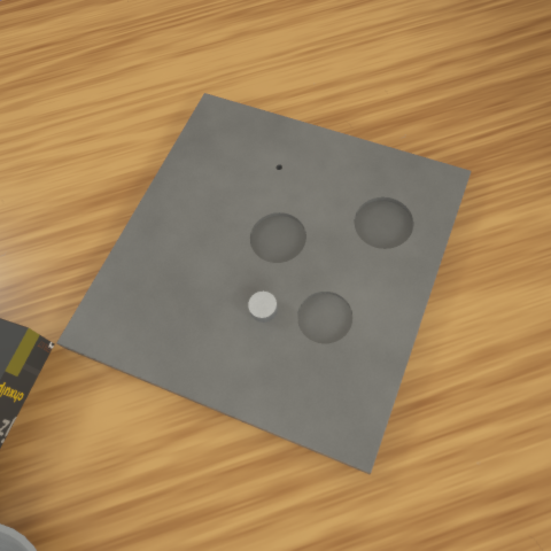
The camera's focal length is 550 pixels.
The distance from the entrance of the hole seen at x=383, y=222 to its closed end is 4 mm.
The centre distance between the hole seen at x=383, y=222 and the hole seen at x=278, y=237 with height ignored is 66 mm.
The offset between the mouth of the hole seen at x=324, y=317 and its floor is 3 mm.
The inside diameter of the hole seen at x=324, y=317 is 32 mm.
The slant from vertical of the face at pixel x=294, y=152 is 90 deg.
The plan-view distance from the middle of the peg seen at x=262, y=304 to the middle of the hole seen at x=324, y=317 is 36 mm.
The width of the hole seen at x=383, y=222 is 37 mm.
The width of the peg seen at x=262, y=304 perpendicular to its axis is 16 mm.
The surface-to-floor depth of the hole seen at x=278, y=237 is 4 mm.
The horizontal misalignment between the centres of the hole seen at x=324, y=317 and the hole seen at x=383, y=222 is 72 mm.
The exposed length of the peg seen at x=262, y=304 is 8 mm.
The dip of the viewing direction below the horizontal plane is 66 deg.
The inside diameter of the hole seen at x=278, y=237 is 35 mm.
